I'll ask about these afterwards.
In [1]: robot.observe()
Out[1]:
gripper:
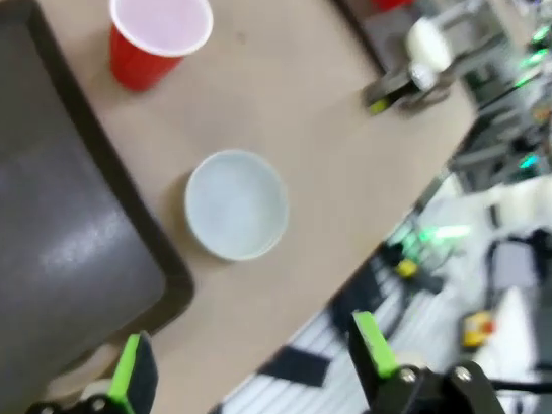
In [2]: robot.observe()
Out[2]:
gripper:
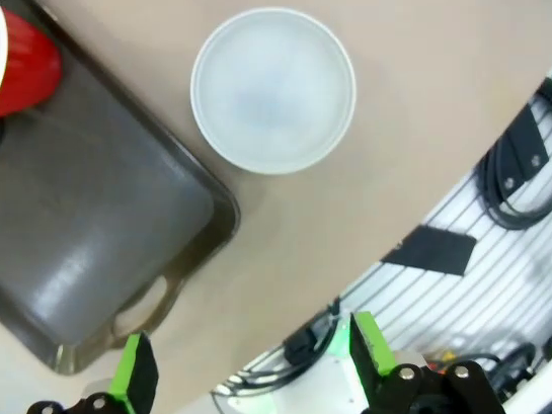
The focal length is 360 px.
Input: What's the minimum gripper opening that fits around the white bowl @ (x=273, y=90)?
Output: Looks like 0.121 m.
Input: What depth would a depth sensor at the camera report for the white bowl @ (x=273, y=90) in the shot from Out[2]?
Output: Roughly 0.275 m from the viewpoint.
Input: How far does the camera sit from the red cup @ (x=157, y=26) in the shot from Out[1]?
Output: 0.312 m or so.
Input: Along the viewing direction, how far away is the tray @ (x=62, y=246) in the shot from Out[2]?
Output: Roughly 0.320 m from the viewpoint.
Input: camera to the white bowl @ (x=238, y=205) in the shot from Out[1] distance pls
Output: About 0.405 m from the camera.
